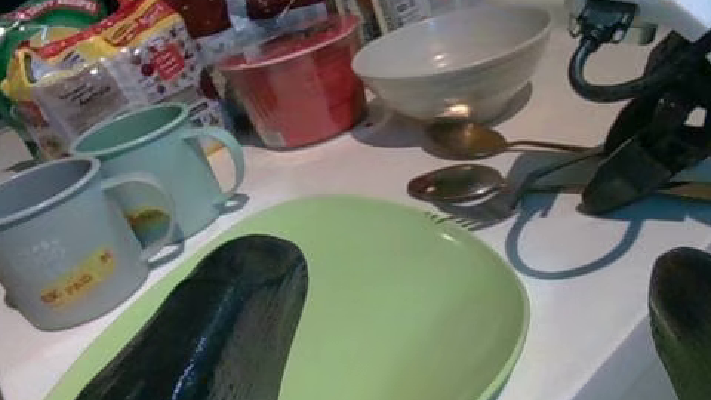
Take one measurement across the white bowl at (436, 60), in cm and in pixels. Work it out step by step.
Actual span: about 14.7 cm
Edges: (354, 58), (536, 63)
Span in pixels = sqrt((536 - 354)^2 + (63 - 58)^2) = 182 px
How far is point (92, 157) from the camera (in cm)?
36.9
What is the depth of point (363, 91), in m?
0.526
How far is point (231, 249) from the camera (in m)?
0.087
